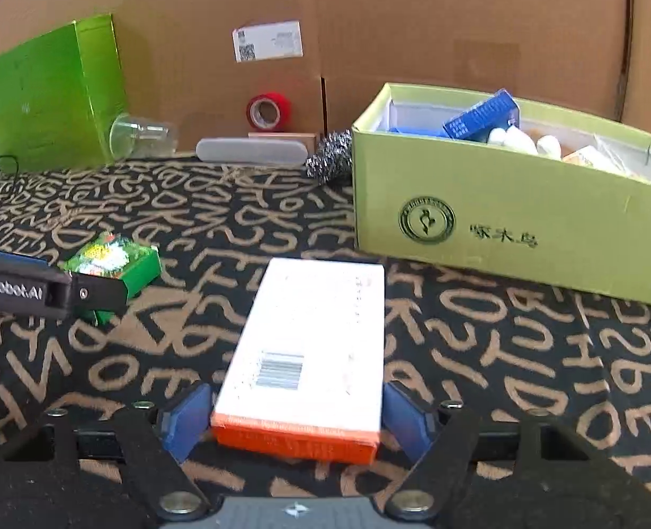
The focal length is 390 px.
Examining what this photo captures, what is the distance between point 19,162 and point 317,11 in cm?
50.3

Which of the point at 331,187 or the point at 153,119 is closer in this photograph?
the point at 331,187

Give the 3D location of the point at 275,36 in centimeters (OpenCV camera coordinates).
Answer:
(-5.0, -25.0, 37.7)

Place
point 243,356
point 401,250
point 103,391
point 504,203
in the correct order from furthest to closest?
1. point 401,250
2. point 504,203
3. point 103,391
4. point 243,356

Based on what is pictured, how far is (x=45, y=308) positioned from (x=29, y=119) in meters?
0.481

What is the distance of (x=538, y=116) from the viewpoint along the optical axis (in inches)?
12.14

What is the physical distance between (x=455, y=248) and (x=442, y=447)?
0.626ft

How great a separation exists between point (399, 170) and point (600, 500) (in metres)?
0.206

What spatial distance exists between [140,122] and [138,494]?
1.648ft

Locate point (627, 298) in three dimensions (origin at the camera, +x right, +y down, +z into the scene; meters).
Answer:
(0.218, 0.020, 0.220)

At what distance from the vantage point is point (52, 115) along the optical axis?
0.413 m

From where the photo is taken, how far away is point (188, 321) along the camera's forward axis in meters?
0.216

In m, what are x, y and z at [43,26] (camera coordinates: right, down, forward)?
(-0.419, -0.378, 0.401)

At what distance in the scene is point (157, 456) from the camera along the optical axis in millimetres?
65

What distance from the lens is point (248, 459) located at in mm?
146

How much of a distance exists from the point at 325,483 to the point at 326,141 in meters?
0.308

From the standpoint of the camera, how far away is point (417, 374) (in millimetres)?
183

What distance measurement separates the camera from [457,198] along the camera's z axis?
226mm

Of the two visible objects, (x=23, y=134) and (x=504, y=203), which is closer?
(x=504, y=203)

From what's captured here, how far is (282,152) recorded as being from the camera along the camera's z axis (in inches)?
16.38

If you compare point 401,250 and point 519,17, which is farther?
point 519,17

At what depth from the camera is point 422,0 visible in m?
0.321

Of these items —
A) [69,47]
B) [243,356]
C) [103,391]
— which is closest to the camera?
[243,356]
